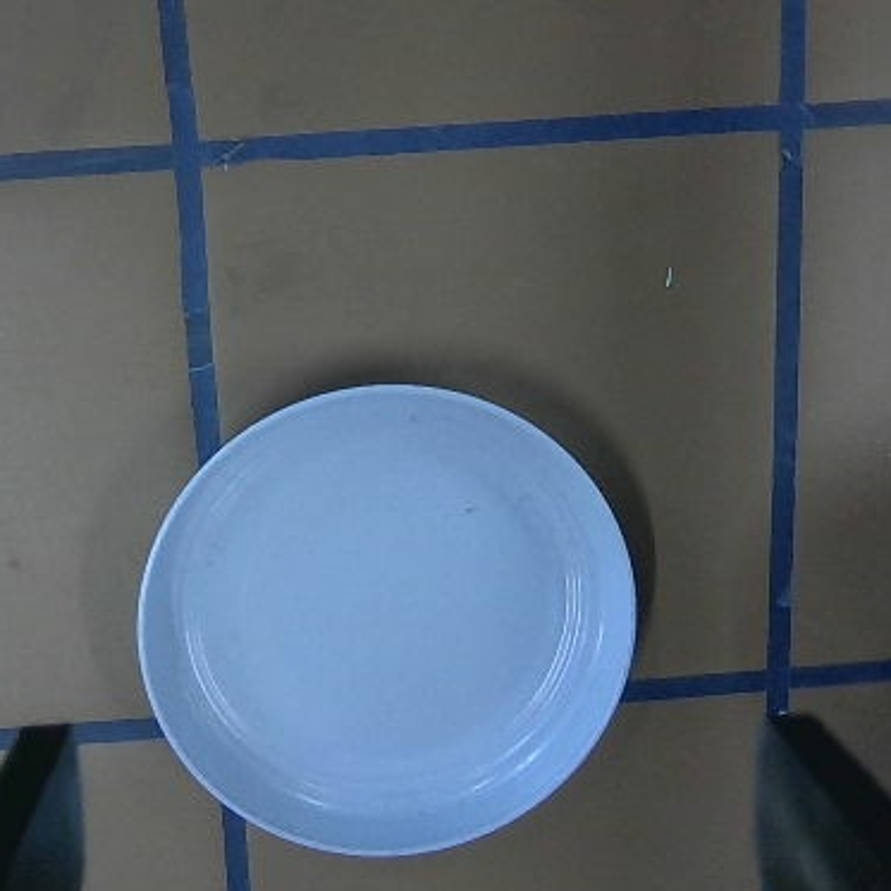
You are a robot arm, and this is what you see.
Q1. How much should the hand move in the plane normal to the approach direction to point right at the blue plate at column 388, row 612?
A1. right: 1.3 cm, then down: 8.9 cm

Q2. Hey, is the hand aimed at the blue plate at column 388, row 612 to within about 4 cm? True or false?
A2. false

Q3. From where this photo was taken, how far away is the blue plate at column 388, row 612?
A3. ~46.8 cm

